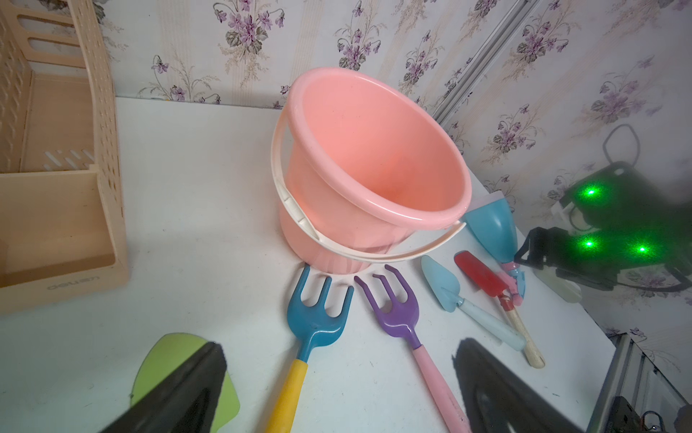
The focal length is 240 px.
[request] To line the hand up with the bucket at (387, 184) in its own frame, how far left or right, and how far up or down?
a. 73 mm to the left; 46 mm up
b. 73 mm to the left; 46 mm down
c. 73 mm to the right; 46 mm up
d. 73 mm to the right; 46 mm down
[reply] d
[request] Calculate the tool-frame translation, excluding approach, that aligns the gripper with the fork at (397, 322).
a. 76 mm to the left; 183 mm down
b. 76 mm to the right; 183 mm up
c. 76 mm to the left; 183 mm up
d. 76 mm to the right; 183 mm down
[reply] d
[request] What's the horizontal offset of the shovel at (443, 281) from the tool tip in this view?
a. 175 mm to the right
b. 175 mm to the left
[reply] a
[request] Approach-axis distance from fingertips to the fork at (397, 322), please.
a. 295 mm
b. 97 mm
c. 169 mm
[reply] c
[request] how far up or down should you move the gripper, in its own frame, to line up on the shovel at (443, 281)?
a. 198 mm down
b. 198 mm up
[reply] a
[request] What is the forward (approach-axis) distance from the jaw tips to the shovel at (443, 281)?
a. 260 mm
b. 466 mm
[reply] a
